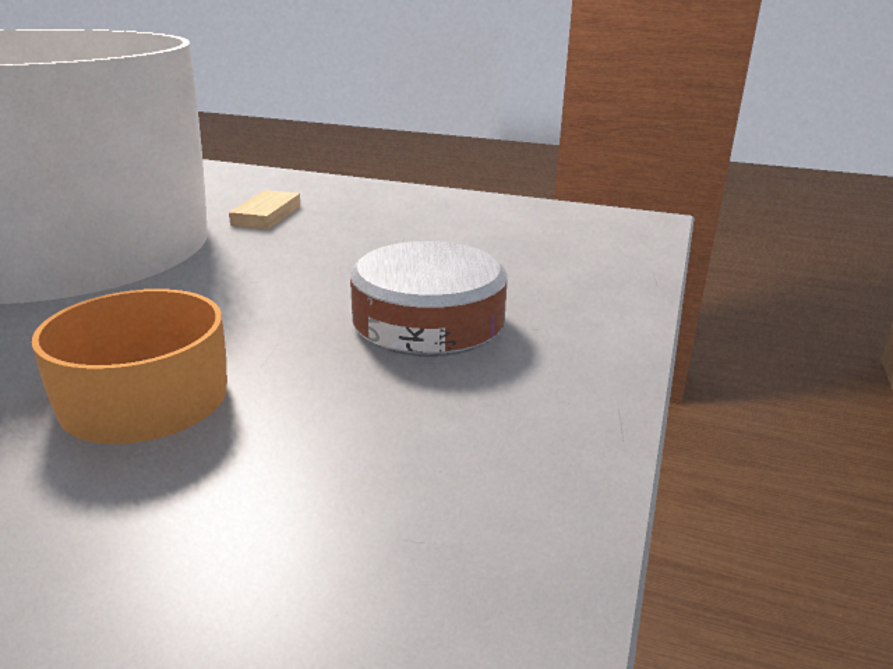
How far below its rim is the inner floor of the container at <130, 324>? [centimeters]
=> 3.5
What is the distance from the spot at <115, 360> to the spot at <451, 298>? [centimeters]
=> 16.7
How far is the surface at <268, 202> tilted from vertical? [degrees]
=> 90
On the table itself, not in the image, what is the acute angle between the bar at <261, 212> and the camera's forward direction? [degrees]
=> 12
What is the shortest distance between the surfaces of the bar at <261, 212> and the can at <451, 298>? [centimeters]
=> 15.3
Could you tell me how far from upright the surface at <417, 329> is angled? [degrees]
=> 0
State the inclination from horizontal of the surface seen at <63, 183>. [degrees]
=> 88
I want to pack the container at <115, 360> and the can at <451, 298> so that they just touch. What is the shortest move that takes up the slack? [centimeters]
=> 7.2
